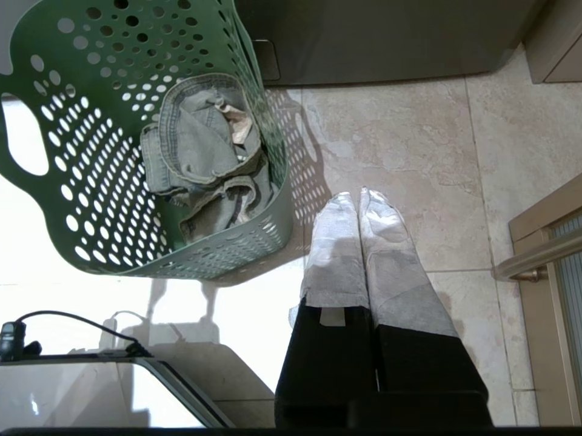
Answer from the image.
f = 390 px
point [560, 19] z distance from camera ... 635 millimeters.
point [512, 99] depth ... 739 millimeters.
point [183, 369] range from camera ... 678 millimeters.
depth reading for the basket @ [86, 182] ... 562 millimeters.
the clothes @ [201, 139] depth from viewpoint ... 712 millimeters.
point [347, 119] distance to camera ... 770 millimeters.
